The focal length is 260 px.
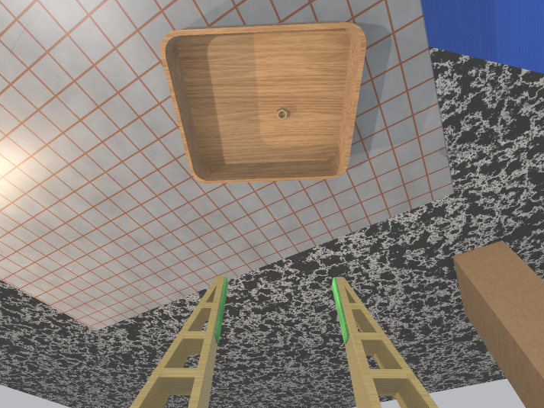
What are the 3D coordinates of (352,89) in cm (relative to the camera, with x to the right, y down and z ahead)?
(9.4, -13.3, 30.5)

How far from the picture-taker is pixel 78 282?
0.573 metres

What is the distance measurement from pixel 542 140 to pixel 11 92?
202.2cm

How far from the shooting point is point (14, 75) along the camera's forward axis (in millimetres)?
327

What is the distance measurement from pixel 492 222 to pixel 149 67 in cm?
210.0

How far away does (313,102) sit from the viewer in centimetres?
34.9

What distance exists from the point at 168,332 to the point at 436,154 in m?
2.703

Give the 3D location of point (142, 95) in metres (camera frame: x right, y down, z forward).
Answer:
(-0.170, -0.142, 0.344)

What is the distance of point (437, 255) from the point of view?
1.874 meters

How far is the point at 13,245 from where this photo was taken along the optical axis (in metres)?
0.503

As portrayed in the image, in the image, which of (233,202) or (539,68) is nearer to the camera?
(233,202)

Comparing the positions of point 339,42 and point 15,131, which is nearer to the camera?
point 339,42

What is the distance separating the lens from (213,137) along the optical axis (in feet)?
1.234

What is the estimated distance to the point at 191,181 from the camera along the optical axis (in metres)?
0.423

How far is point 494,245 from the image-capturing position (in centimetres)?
178.7

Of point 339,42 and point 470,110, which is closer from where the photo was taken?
point 339,42

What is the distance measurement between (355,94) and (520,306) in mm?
1906

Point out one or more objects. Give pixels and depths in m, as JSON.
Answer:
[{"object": "tray", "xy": [251, 91], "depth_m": 0.339}, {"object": "nut", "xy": [283, 117], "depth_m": 0.355}]
